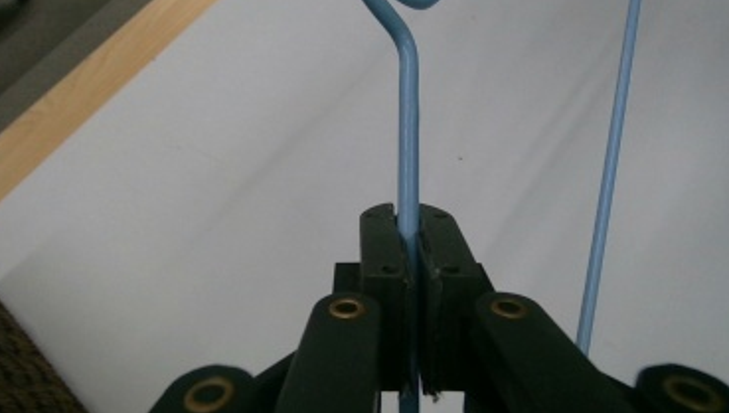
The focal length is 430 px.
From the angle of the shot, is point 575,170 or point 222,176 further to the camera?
point 222,176

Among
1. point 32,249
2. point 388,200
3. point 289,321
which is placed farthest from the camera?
point 32,249

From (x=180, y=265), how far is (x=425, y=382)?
260 mm

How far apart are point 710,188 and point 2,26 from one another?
186.0 centimetres

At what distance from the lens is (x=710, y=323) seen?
239mm

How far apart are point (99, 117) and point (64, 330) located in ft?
0.597

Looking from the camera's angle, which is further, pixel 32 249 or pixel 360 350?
pixel 32 249

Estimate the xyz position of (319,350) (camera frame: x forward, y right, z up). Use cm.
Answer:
(6.3, -0.7, -2.1)

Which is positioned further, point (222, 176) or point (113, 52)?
point (113, 52)

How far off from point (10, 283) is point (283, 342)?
22.2cm

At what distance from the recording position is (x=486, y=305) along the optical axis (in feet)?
0.242

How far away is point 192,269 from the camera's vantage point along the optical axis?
0.980 feet

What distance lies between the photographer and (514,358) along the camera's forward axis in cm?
6.1

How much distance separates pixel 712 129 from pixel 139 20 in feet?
1.662

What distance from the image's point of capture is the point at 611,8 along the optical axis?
0.336 metres

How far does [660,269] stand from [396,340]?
24.3 cm

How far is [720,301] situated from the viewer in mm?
243

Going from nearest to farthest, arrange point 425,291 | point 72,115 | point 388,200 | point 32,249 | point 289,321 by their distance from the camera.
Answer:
1. point 425,291
2. point 289,321
3. point 388,200
4. point 32,249
5. point 72,115

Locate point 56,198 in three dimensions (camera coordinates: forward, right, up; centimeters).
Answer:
(34.2, -24.9, 0.6)

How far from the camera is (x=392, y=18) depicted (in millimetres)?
101

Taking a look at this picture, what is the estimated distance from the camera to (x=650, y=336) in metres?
0.240

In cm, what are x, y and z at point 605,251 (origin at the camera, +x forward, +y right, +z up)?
(26.3, 14.8, -2.8)

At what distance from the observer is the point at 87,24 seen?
4.320 ft
